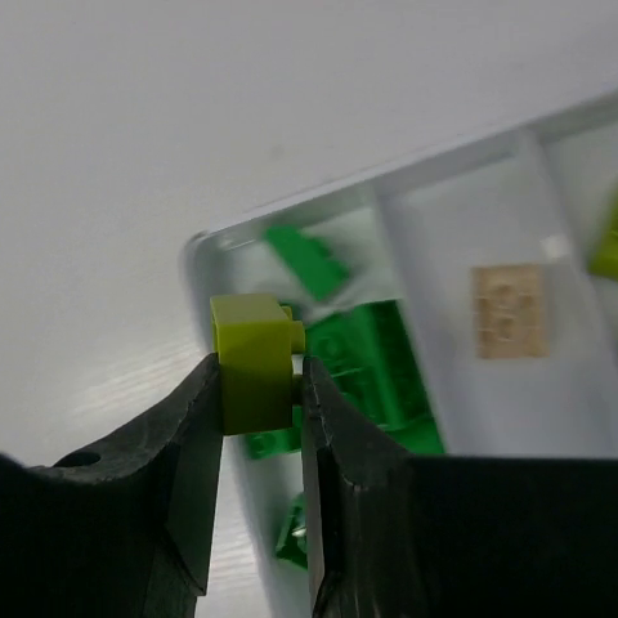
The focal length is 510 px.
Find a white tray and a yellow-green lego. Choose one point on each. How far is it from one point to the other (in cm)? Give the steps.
White tray: pixel (524, 193), depth ≈ 26.6 cm
Yellow-green lego: pixel (255, 334), depth ≈ 13.7 cm
Gap in the image plane ≈ 15.1 cm
Depth gap = 26.6 − 13.7 = 12.9 cm
Distance = √(gap in the image plane² + depth gap²) = √(15.1² + 12.9²) = 19.9 cm
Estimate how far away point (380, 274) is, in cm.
28.1
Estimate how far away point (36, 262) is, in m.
0.34
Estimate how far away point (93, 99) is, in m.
0.34
